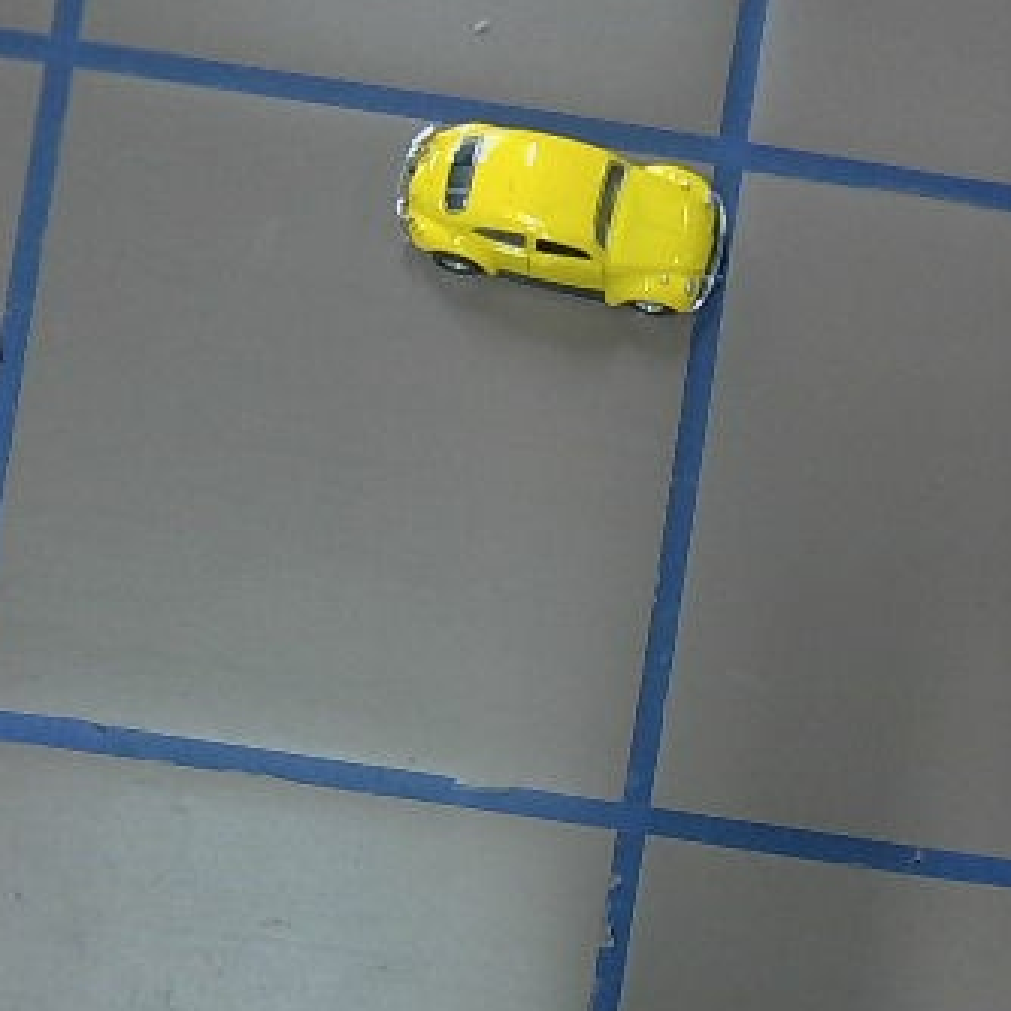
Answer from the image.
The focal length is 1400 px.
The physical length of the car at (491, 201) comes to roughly eleven centimetres.
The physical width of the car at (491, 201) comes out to five centimetres.
